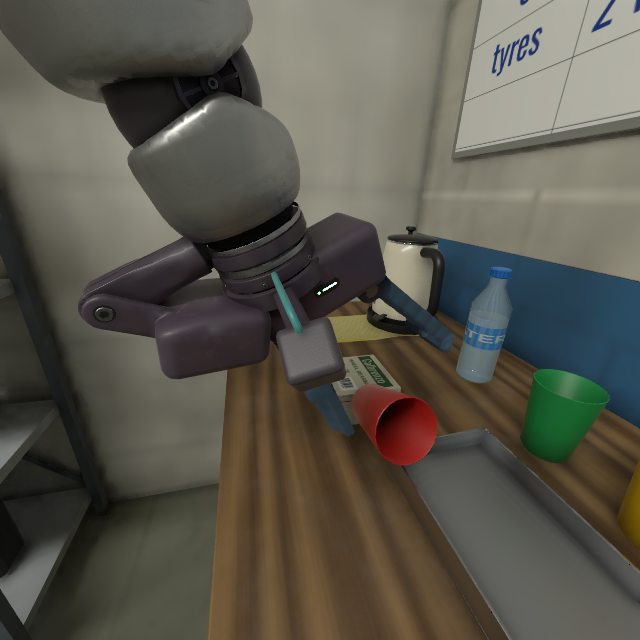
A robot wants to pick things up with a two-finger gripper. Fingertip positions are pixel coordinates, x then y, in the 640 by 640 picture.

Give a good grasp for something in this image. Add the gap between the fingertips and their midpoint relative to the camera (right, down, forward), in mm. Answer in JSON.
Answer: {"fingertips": [[520, 389], [609, 423]], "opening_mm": 90, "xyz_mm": [304, 107, 376]}

